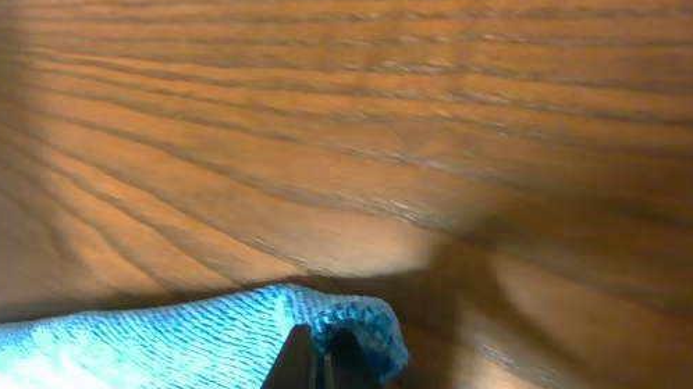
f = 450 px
Question: From the camera's viewpoint, is point 145,43 closer in than point 441,214?
Options: No | Yes
Answer: No

Question: What's the distance from my viewpoint to point 251,184?
Options: 6.8 centimeters | 14.2 centimeters | 29.7 centimeters
Answer: 14.2 centimeters

Question: Estimate depth: point 682,364.
Options: 19.4 centimeters | 41.7 centimeters | 4.2 centimeters | 9.0 centimeters
Answer: 9.0 centimeters

Question: How far apart, point to point, are point 145,43 and point 682,364?
Options: 89.4 centimeters | 18.5 centimeters | 196.6 centimeters | 40.7 centimeters
Answer: 18.5 centimeters

